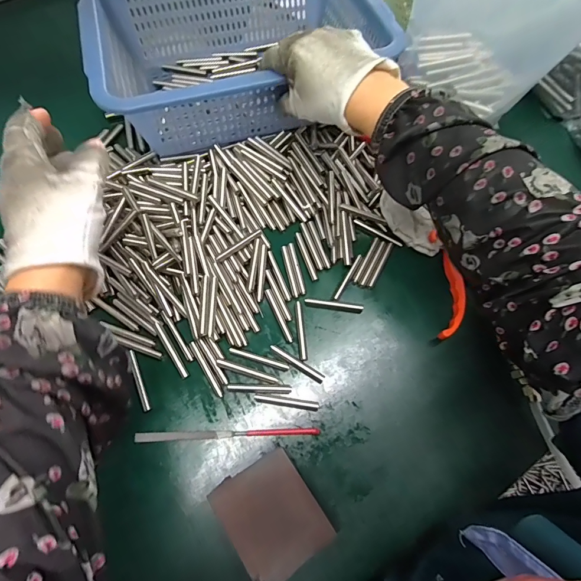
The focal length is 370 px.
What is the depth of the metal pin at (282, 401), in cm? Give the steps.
Opposite edges: (254, 395), (319, 407)
Actual size ≈ 6.1 cm
Size in pixels = sqrt((319 - 254)^2 + (407 - 395)^2) = 66 px
Distance = focal length * actual size / size in pixels = 370 * 6.1 / 66 = 34.2 cm
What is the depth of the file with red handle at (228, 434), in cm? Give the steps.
Opposite edges: (134, 437), (320, 431)
Actual size ≈ 16.4 cm
Size in pixels = sqrt((320 - 134)^2 + (437 - 431)^2) = 186 px
Distance = focal length * actual size / size in pixels = 370 * 16.4 / 186 = 32.6 cm
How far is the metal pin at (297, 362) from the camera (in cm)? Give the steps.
Opposite edges: (270, 347), (323, 380)
Actual size ≈ 5.9 cm
Size in pixels = sqrt((323 - 270)^2 + (380 - 347)^2) = 62 px
Distance = focal length * actual size / size in pixels = 370 * 5.9 / 62 = 35.2 cm
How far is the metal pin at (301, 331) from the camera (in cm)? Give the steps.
Opposite edges: (297, 301), (304, 361)
Actual size ≈ 5.9 cm
Size in pixels = sqrt((304 - 297)^2 + (361 - 301)^2) = 60 px
Distance = focal length * actual size / size in pixels = 370 * 5.9 / 60 = 36.4 cm
